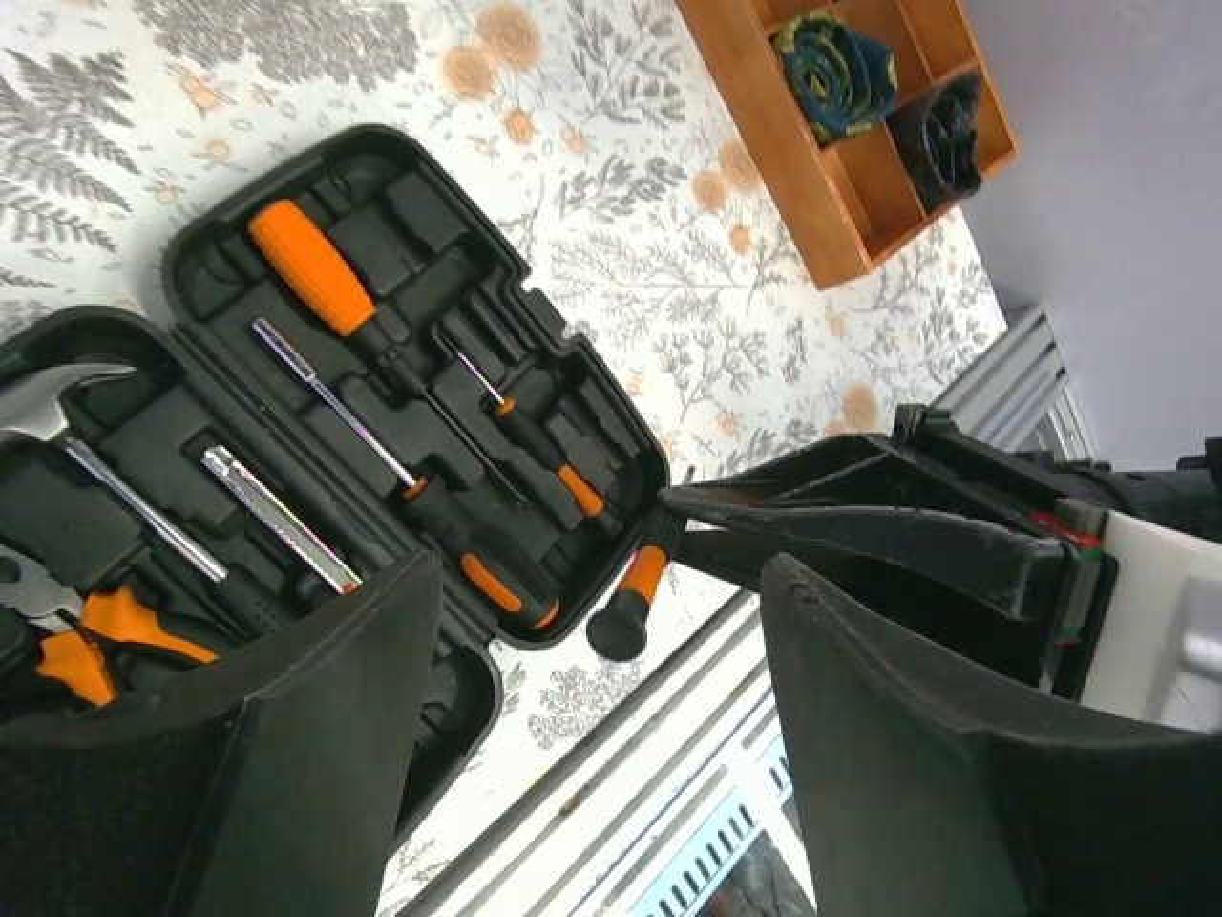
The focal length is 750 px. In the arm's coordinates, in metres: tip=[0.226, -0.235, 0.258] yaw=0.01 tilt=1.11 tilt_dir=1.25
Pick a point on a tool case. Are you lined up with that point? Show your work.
Tool case: pixel (443, 276)
Spot straight below the gripper: (336, 563)
Offset right in the image ~ 0.050 m
Offset up in the image ~ 0.150 m
Image right, in the arm's axes = (cos(yaw), sin(yaw)) = (cos(0.01), sin(0.01)) = (1.000, 0.010)
Image up, in the arm's axes = (-sin(yaw), cos(yaw)) = (-0.010, 1.000)
Move = offset right * image right + offset up * image up = 0.050 * (1.000, 0.010) + 0.150 * (-0.010, 1.000) = (0.049, 0.150) m
Target = tip + move = (0.226, -0.235) + (0.049, 0.150) = (0.275, -0.085) m
Length of the move = sqrt(0.049**2 + 0.150**2) = 0.158 m
Lined up (within 0.02 m)? 0.158 >= 0.02, so no
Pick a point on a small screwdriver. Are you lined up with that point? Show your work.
Small screwdriver: pixel (499, 568)
Spot straight below the gripper: (336, 563)
Offset right in the image ~ 0.075 m
Offset up in the image ~ -0.002 m
Image right, in the arm's axes = (cos(yaw), sin(yaw)) = (cos(0.01), sin(0.01)) = (1.000, 0.010)
Image up, in the arm's axes = (-sin(yaw), cos(yaw)) = (-0.010, 1.000)
Move = offset right * image right + offset up * image up = 0.075 * (1.000, 0.010) + (-0.002) * (-0.010, 1.000) = (0.075, -0.001) m
Target = tip + move = (0.226, -0.235) + (0.075, -0.001) = (0.301, -0.236) m
Length of the move = sqrt(0.075**2 + (-0.001)**2) = 0.075 m
Lined up (within 0.02 m)? 0.075 >= 0.02, so no
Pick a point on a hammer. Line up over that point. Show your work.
Hammer: pixel (31, 409)
Spot straight below the gripper: (336, 563)
Offset right in the image ~ -0.113 m
Offset up in the image ~ 0.056 m
Image right, in the arm's axes = (cos(yaw), sin(yaw)) = (cos(0.01), sin(0.01)) = (1.000, 0.010)
Image up, in the arm's axes = (-sin(yaw), cos(yaw)) = (-0.010, 1.000)
Move = offset right * image right + offset up * image up = -0.113 * (1.000, 0.010) + 0.056 * (-0.010, 1.000) = (-0.114, 0.055) m
Target = tip + move = (0.226, -0.235) + (-0.114, 0.055) = (0.112, -0.180) m
Length of the move = sqrt((-0.114)**2 + 0.055**2) = 0.127 m
Already lined up (within 0.02 m)? 0.127 >= 0.02, so no
